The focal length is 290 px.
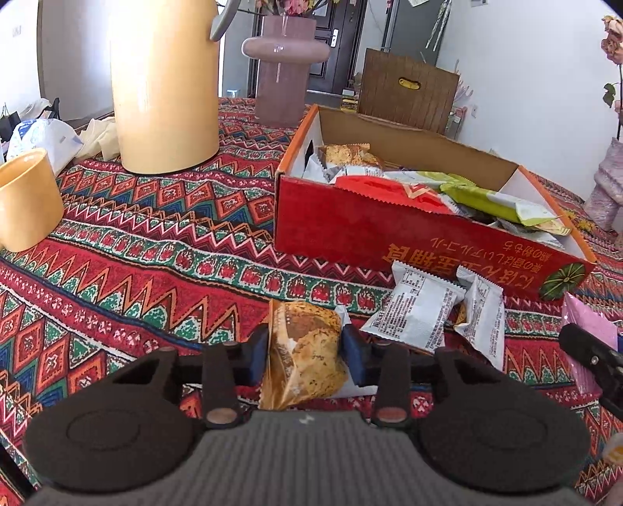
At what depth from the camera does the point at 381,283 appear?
0.23 metres

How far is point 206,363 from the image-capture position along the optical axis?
83 millimetres

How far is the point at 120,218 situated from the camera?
0.793 feet

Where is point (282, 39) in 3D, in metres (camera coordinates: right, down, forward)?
(-0.040, -0.351, 0.365)

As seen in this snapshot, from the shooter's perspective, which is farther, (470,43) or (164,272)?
(470,43)

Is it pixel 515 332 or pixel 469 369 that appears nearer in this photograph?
pixel 469 369

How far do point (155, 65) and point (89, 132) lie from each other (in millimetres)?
204

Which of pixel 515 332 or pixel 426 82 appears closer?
pixel 515 332

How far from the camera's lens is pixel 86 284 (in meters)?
0.18

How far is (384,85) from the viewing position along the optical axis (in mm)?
992

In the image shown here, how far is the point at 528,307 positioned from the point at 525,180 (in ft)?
0.70

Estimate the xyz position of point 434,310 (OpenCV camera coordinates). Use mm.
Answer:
(84, 34, 178)

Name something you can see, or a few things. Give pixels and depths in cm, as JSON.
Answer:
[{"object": "biscuit packet", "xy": [305, 350], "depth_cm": 12.3}, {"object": "tablecloth", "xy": [155, 249], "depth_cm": 22.0}]

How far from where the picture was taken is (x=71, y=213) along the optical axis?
0.788ft

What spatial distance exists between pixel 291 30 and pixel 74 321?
478 millimetres

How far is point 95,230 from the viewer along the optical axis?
0.23 metres

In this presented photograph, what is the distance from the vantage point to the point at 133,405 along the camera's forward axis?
54 mm

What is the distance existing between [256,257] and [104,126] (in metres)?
0.35
